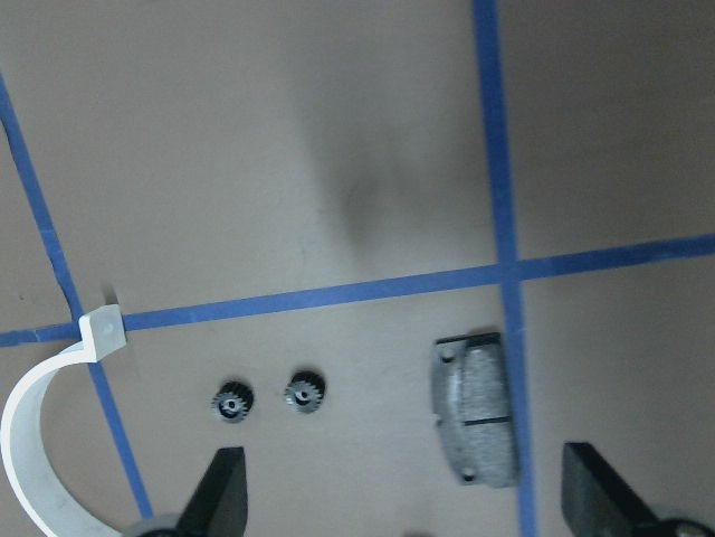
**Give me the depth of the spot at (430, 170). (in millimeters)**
246 mm.

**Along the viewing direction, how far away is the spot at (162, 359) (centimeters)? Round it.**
30 cm.

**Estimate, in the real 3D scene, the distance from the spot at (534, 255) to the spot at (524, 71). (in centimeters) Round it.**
9 cm.

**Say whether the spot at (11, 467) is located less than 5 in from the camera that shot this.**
No.

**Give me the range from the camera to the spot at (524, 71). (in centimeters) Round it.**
23 cm.

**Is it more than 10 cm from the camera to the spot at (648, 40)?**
Yes.

